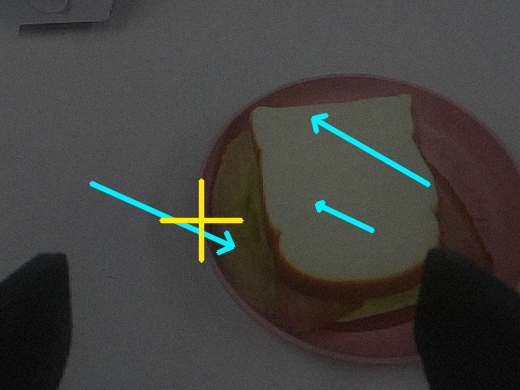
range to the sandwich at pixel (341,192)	36.0cm.
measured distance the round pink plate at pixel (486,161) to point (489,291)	33.7cm.
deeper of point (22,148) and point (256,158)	Point (22,148).
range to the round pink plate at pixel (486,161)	41.5cm.
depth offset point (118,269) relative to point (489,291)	29.5cm.
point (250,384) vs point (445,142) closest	Point (250,384).
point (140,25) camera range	52.8cm.
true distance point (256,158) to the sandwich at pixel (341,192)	6.0cm.
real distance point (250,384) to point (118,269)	11.2cm.
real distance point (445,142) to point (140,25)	28.1cm.
